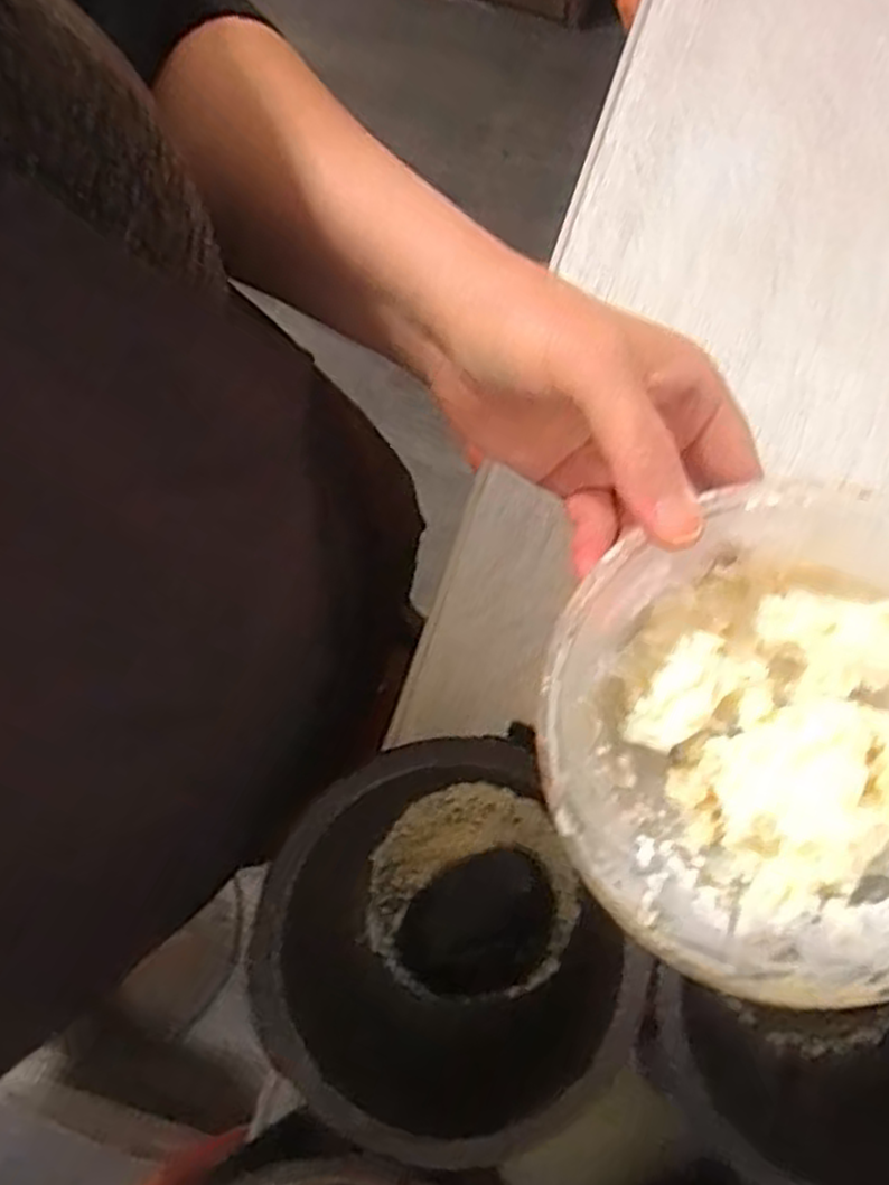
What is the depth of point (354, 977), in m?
0.32
